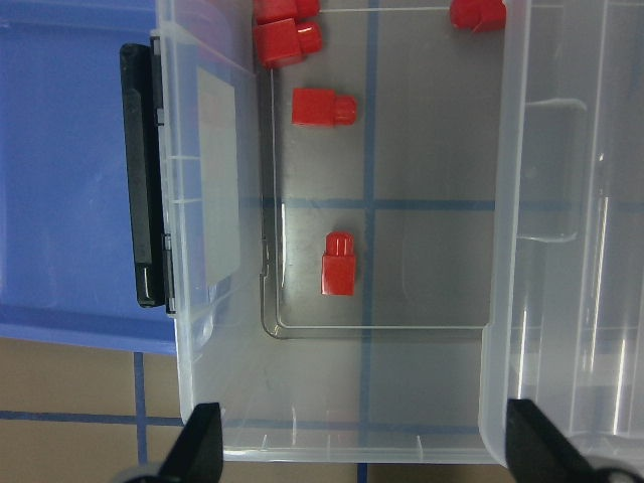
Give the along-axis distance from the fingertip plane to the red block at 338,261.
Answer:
27.0 cm
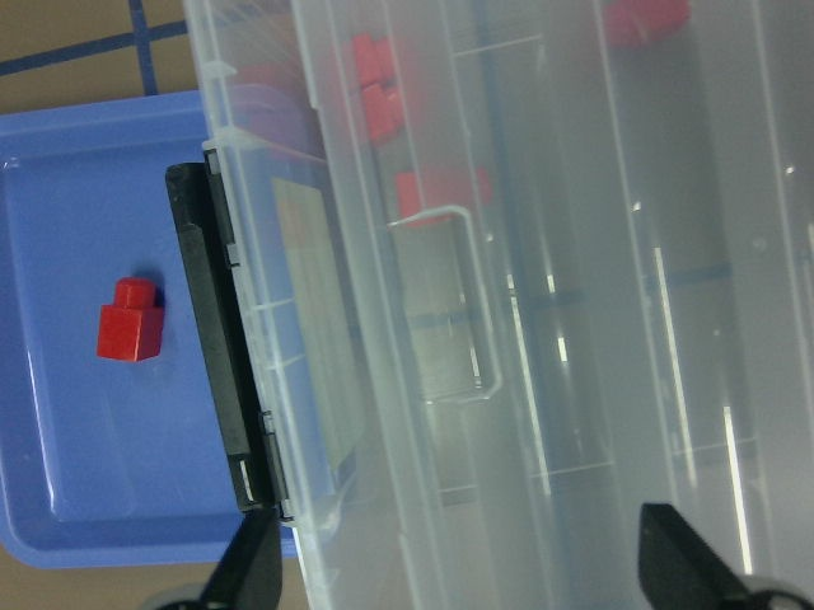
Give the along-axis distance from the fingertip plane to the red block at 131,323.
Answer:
25.3 cm
